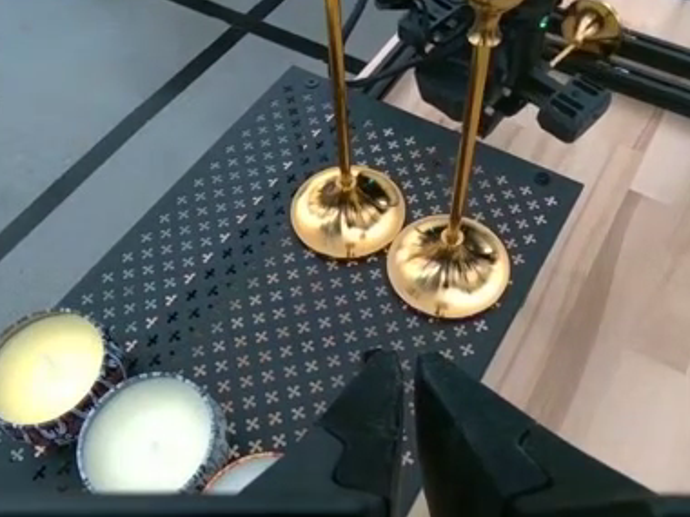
camera range to the surface at (122, 131) (centimeters)	175.5
the surface at (197, 31) depth (from camera) (centimeters)	200.3
closest to lens, the surface at (15, 283) or the surface at (683, 461)	surface at (683, 461)
d(the surface at (442, 73), the surface at (625, 84)) (centimeters)	26.9
nearest to cam (the surface at (625, 84)|the surface at (589, 87))	surface at (589, 87)
the surface at (15, 283) → the surface at (589, 87) length (centimeters)	145.6
the surface at (442, 73) distance from lens (centimeters)	42.9
